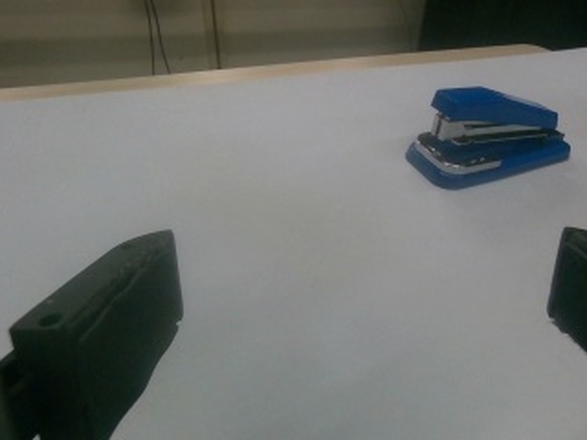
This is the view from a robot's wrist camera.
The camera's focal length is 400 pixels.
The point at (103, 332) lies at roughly 7 cm from the camera.
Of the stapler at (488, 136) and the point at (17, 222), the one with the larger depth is the stapler at (488, 136).
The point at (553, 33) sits 93 cm from the camera.
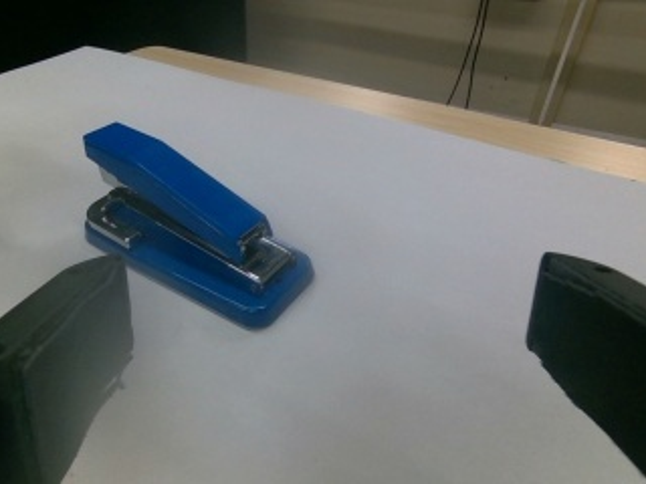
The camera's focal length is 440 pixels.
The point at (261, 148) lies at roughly 33 cm from the camera.
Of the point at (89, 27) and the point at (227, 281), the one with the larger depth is the point at (89, 27).
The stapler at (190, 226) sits 20 cm from the camera.
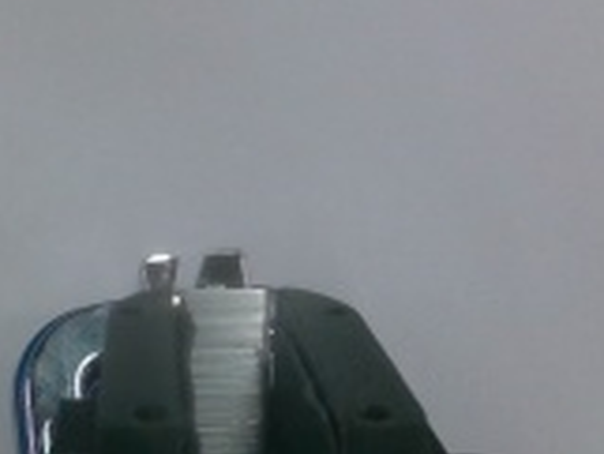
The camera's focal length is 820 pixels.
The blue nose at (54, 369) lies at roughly 11 cm from the camera.
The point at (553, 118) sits 19 cm from the camera.
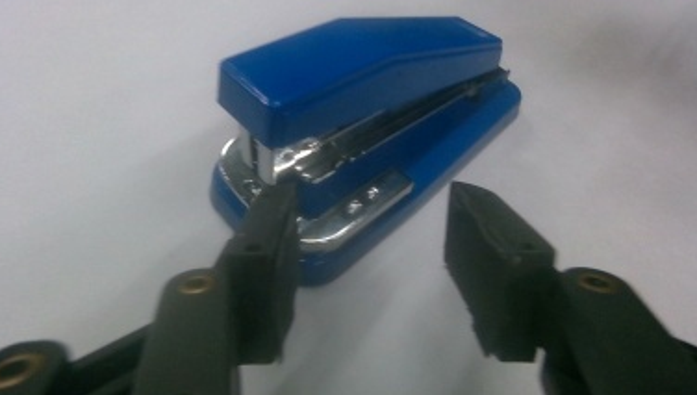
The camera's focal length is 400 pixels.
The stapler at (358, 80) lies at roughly 10 cm from the camera.
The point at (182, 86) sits 17 cm from the camera.
